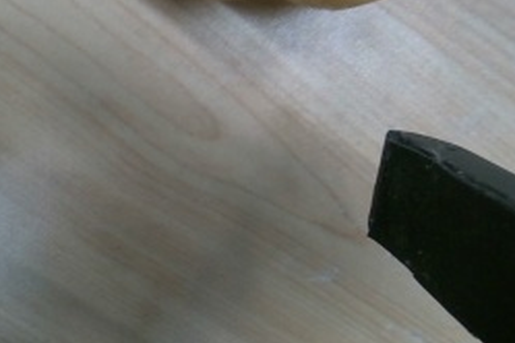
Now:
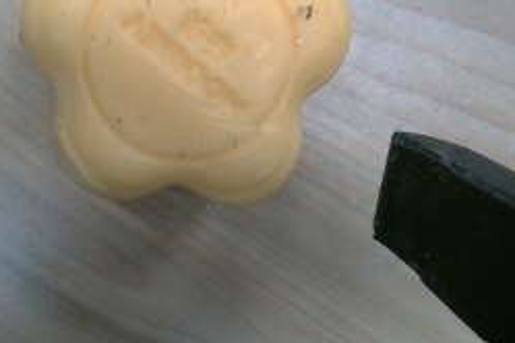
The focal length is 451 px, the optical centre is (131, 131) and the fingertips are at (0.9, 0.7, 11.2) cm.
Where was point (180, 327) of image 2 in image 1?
[253, 188]
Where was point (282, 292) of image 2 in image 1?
[365, 152]
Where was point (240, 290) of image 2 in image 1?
[321, 147]
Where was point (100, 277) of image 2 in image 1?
[170, 125]
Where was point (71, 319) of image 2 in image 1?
[133, 173]
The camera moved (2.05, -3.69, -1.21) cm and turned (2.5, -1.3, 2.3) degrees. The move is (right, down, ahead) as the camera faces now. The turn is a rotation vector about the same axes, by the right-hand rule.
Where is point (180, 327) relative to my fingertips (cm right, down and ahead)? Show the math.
Same point in image 1: (253, 188)
Lens distortion: small
Without the rotation = (253, 188) rotated by (-2.5, 1.3, -2.3) degrees = (267, 203)
Shift in y = 203 - 327 = -124 px
Pixels from centre = 203 - 131 = 72 px
Depth = (focal length * move down - pixels from centre * move ahead) / shift = (451 * (-3.69) - 72 * (-1.21)) / (-124) = (-1664.19 - (-87.12)) / (-124) = -1577.07 / (-124) = 12.7 cm
Right of the camera = (x - centre x) * depth / focal length = (180 - 131) * 12.7 / 451 = 1.4 cm
Down from the camera = (y - centre y) * depth / focal length = (327 - 131) * 12.7 / 451 = 5.5 cm
Offset = (right, down, depth) - fingertips = (1.4, 5.5, 12.7) - (0.9, 0.7, 11.2) = (0.5, 4.8, 1.5) cm
Is that point where the fingertips would close? no
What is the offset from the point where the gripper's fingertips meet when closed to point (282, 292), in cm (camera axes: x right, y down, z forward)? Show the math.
Same point in image 1: (365, 152)
Lens distortion: small
Without the rotation = (365, 152) rotated by (-2.5, 1.3, -2.3) degrees = (380, 162)
Shift in y = 162 - 292 = -130 px
Pixels from centre = 162 - 131 = 31 px
Depth = (focal length * move down - pixels from centre * move ahead) / shift = (451 * (-3.69) - 31 * (-1.21)) / (-130) = (-1664.19 - (-37.51)) / (-130) = -1626.68 / (-130) = 12.5 cm
Right of the camera = (x - centre x) * depth / focal length = (282 - 131) * 12.5 / 451 = 4.2 cm
Down from the camera = (y - centre y) * depth / focal length = (292 - 131) * 12.5 / 451 = 4.5 cm
Offset = (right, down, depth) - fingertips = (4.2, 4.5, 12.5) - (0.9, 0.7, 11.2) = (3.3, 3.8, 1.3) cm
Is that point where the fingertips would close? no
